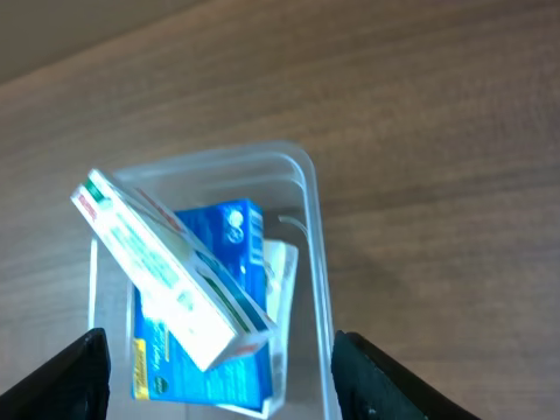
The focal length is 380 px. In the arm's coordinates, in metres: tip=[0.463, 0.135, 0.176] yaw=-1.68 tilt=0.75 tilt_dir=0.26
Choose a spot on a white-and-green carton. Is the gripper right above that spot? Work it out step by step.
White-and-green carton: pixel (219, 326)
Spot straight below the gripper: (317, 323)
Error right in the picture ≈ -0.026 m
Error up in the picture ≈ 0.003 m
Picture right, in the arm's axes = (cos(yaw), sin(yaw)) = (cos(-1.68), sin(-1.68)) = (-0.109, -0.994)
Picture up, in the arm's axes = (-sin(yaw), cos(yaw)) = (0.994, -0.109)
Move = error right · picture right + error up · picture up = -0.026 · (-0.109, -0.994) + 0.003 · (0.994, -0.109) = (0.006, 0.026) m
New position = tip + move = (0.463, 0.135) + (0.006, 0.026) = (0.469, 0.161) m
Length of the move = √(0.006² + 0.026²) = 0.027 m
Lined up (within 0.02 m)? 0.027 ≥ 0.02, so no
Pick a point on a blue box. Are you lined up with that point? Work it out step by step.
Blue box: pixel (225, 223)
Spot straight below the gripper: (317, 323)
Error right in the picture ≈ -0.042 m
Error up in the picture ≈ 0.058 m
Picture right, in the arm's axes = (cos(yaw), sin(yaw)) = (cos(-1.68), sin(-1.68)) = (-0.109, -0.994)
Picture up, in the arm's axes = (-sin(yaw), cos(yaw)) = (0.994, -0.109)
Move = error right · picture right + error up · picture up = -0.042 · (-0.109, -0.994) + 0.058 · (0.994, -0.109) = (0.062, 0.035) m
New position = tip + move = (0.463, 0.135) + (0.062, 0.035) = (0.525, 0.170) m
Length of the move = √(0.062² + 0.035²) = 0.071 m
Lined up (within 0.02 m)? 0.071 ≥ 0.02, so no
